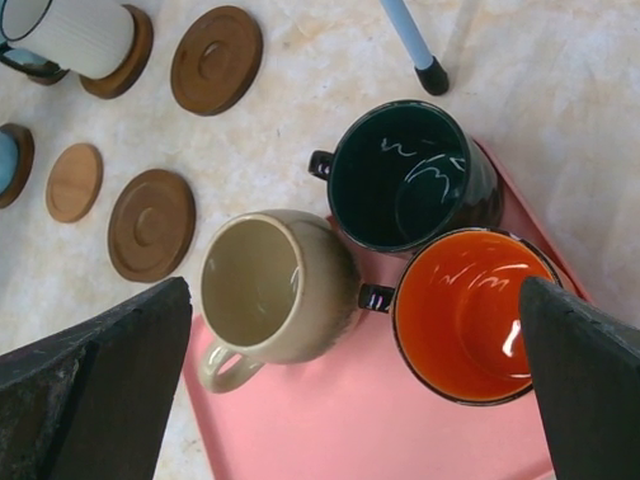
Is the dark green cup at (406, 172) at a distance of less than 10 cm from the tips of the gripper fingers? Write 1 for yes and 0 for no.

0

How far is the beige cup at (280, 280) from my fingertips?

24.2 cm.

can u tell if the orange cup at (452, 300) is left or right of gripper

Right.

If we only count the gripper's forward direction, how far is the orange cup at (452, 300) from the fingertips?

9.4 cm.

